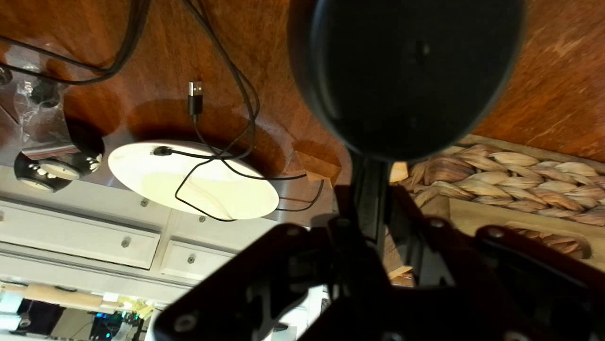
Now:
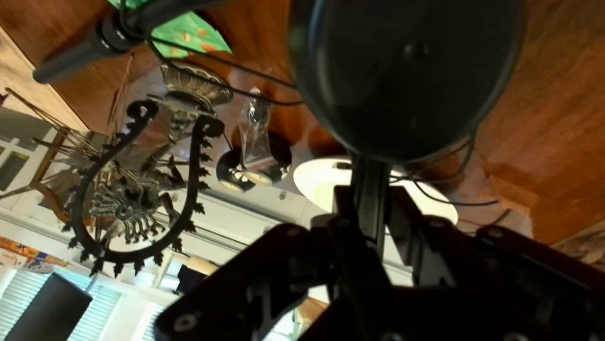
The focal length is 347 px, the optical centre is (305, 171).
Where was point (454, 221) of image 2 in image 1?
[276, 198]
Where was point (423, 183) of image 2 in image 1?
[232, 160]
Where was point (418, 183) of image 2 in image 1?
[226, 162]
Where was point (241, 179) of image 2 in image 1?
[47, 175]
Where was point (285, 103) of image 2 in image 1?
[74, 81]
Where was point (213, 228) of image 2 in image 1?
[57, 247]
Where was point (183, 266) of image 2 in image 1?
[24, 299]
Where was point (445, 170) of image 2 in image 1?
[255, 147]
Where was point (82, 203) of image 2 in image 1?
out of view
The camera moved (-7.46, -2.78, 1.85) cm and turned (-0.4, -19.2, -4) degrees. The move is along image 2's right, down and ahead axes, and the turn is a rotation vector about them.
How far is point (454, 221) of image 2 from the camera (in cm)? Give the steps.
In image 1: (276, 198)
Lens distortion: small
Without the rotation = (276, 198) rotated by (0.4, 19.2, 4) degrees = (392, 198)
Shift in x = 392 - 454 = -62 px
Pixels from centre = 392 - 305 = 87 px
Depth = (focal length × move right - pixels from centre × move ahead) / shift = (347 × (-7.46) - 87 × 1.85) / (-62) = (-2588.62 - 160.95) / (-62) = -2749.57 / (-62) = 44.3 cm
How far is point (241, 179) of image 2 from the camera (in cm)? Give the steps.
In image 1: (47, 175)
Lens distortion: small
Without the rotation = (47, 175) rotated by (0.4, 19.2, 4) degrees = (196, 161)
Shift in x = 196 - 241 = -45 px
Pixels from centre = 196 - 305 = -109 px
Depth = (focal length × move right - pixels from centre × move ahead) / shift = (347 × (-7.46) - (-109) × 1.85) / (-45) = (-2588.62 - (-201.65)) / (-45) = -2386.97 / (-45) = 53.0 cm
